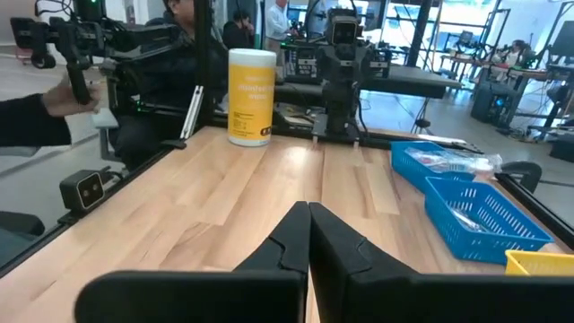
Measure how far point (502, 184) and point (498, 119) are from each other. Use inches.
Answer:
171.6 inches
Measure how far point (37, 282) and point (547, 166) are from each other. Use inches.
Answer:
154.2 inches
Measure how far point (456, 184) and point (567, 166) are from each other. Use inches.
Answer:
141.5 inches
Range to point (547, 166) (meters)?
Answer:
2.917 meters
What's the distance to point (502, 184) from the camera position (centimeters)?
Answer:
62.4 centimeters
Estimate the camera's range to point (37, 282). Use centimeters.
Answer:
31.0 centimeters
